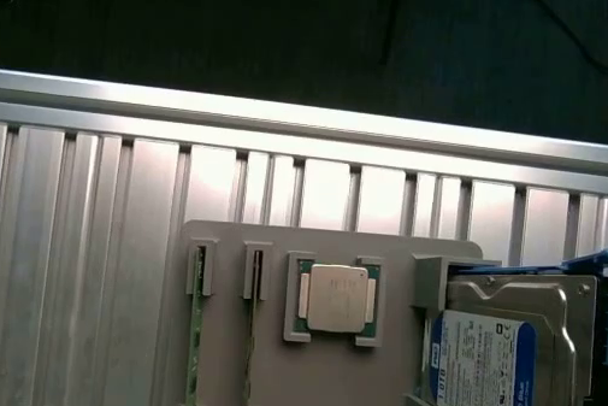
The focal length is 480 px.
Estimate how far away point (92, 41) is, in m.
1.163
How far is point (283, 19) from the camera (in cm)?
118.7
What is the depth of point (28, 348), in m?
0.319
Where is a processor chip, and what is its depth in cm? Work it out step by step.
Pixel: (336, 309)
Opposite edges: (338, 332), (341, 266)
Apparent size = √((341 - 338)² + (332 - 266)²) = 66 px
Physical size ≈ 4.3 cm
Depth = focal length × physical size / apparent size = 480 × 4.3 / 66 = 31.3 cm
